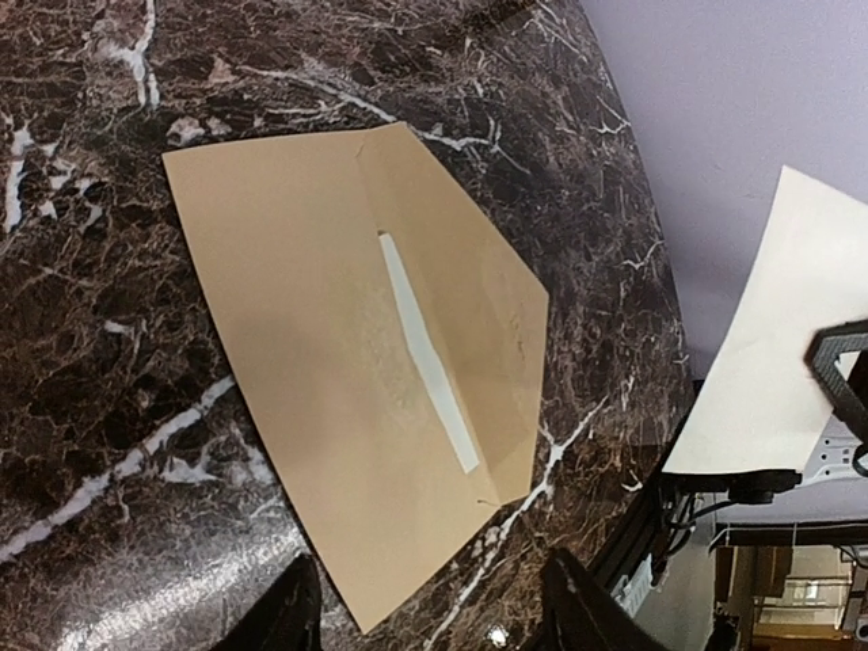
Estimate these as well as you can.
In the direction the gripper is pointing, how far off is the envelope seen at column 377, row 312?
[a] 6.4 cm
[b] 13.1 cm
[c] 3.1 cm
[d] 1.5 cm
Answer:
b
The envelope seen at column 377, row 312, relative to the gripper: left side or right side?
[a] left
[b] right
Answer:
a
